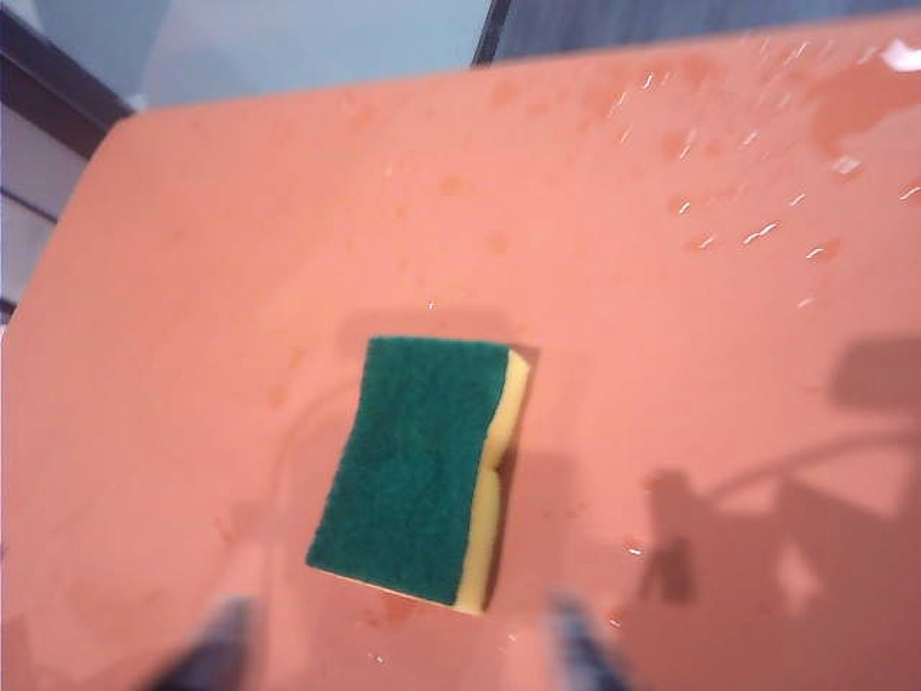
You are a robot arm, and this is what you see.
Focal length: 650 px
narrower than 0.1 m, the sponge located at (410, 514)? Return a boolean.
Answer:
true
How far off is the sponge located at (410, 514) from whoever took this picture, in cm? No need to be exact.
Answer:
26 cm
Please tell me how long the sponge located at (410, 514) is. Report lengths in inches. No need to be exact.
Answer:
4 in
